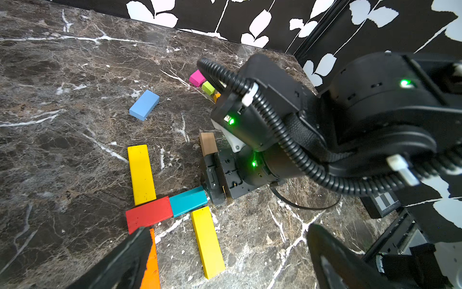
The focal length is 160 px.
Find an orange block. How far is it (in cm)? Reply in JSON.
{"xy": [152, 270], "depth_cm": 21.3}
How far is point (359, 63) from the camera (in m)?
0.111
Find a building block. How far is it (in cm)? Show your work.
Location: (155, 212)
Edges: (144, 204), (152, 224)
Size in pixels = sqrt((152 - 144)^2 + (224 - 204)^2) = 22 px
Real size ≈ 3.0 cm
Depth = focal length * real size / size in pixels = 160 * 3.0 / 22 = 21.8 cm
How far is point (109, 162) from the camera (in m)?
0.260
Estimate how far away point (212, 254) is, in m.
0.249
